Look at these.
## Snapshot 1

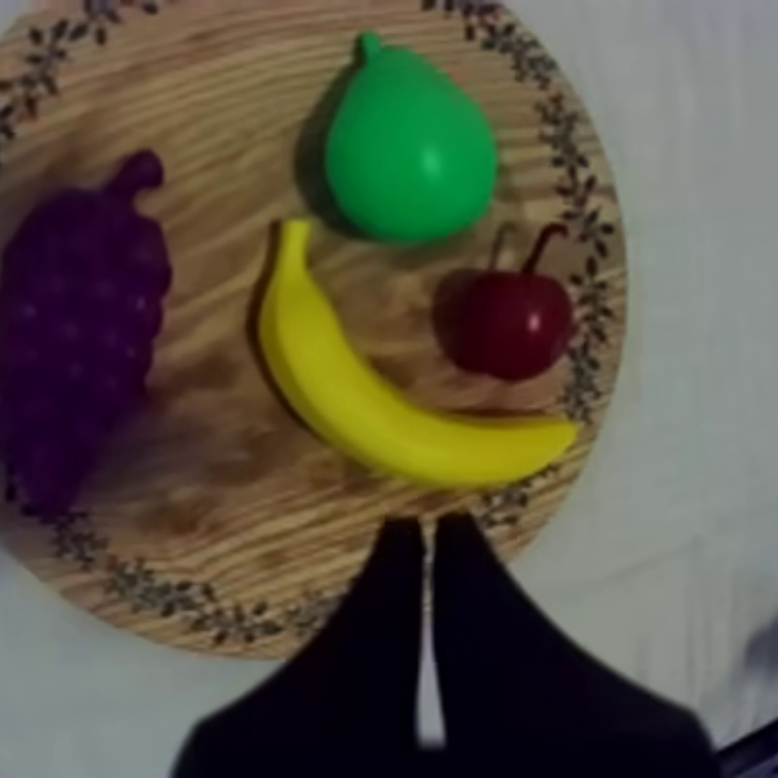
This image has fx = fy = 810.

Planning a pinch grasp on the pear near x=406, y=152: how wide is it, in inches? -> 2.8
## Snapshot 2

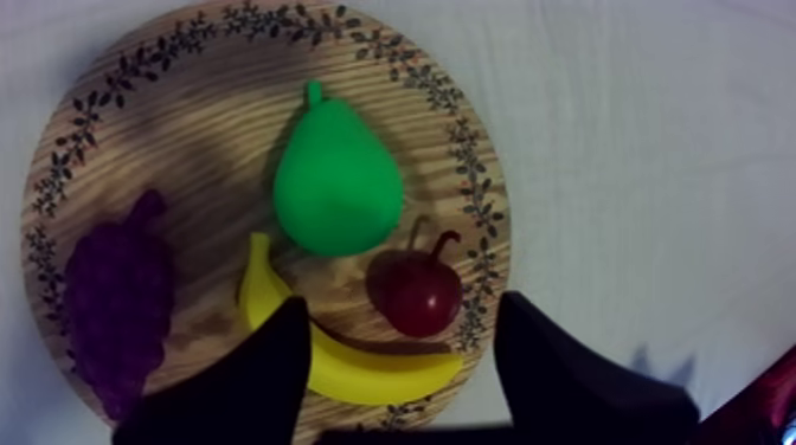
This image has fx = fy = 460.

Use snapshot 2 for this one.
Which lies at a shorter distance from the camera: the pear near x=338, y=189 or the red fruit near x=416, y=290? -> pear
